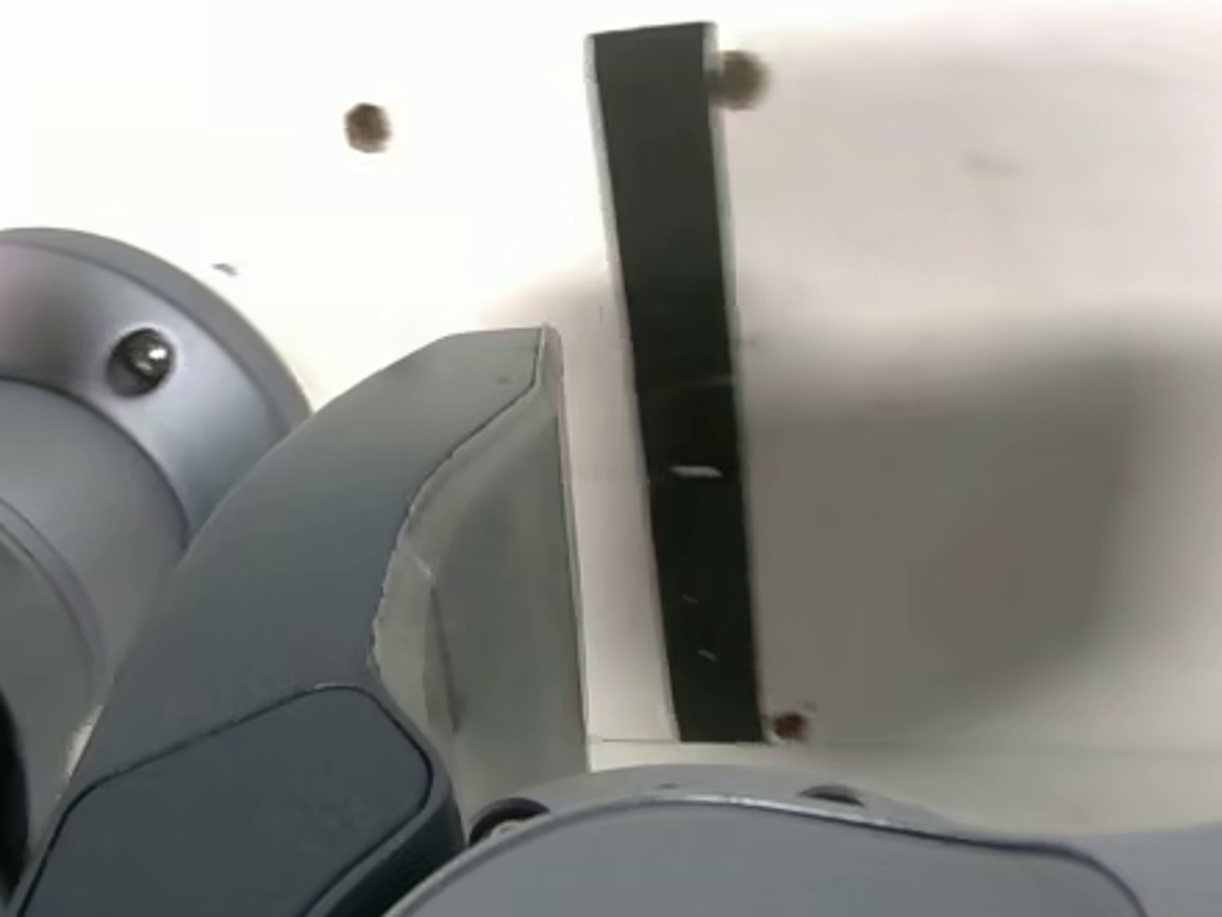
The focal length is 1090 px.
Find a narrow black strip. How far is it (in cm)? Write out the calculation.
Location: (681, 412)
Opposite edges: (634, 388), (733, 381)
Span in pixels = sqrt((733 - 634)^2 + (388 - 381)^2) = 99 px
Physical span: about 1.8 cm
Distance = focal length * physical span / span in pixels = 1090 * 1.8 / 99 = 19.8 cm
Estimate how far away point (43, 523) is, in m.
0.18
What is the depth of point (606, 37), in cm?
17.5
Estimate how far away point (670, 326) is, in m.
0.20
